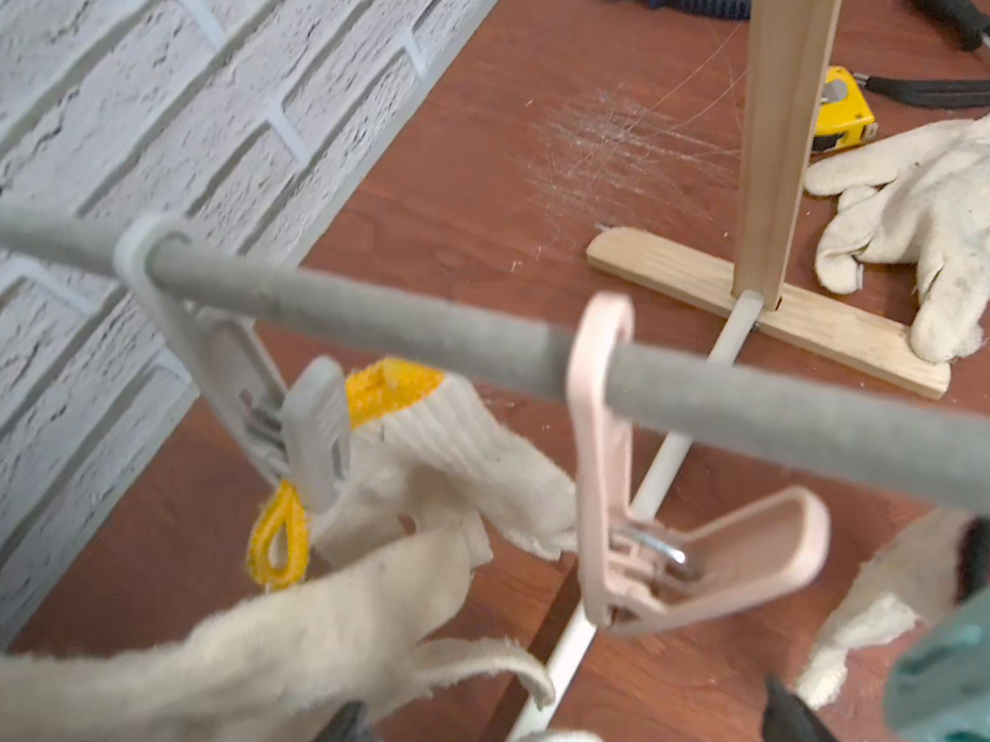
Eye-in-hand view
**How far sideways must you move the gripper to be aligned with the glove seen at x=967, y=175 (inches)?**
Right 9.4 in.

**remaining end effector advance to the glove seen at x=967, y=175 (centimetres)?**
Roughly 32.1 cm.

